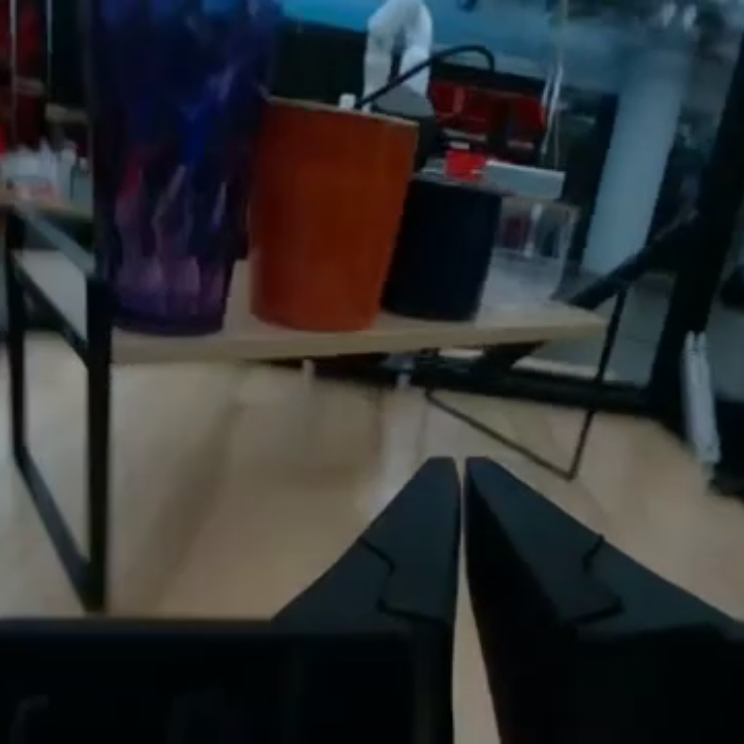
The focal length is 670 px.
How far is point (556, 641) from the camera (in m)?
0.062
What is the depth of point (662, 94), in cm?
396.0
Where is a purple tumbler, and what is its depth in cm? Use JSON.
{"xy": [184, 50], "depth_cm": 27.9}
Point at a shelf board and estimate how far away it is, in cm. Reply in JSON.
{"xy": [538, 319], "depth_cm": 50.7}
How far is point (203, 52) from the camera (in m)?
0.283
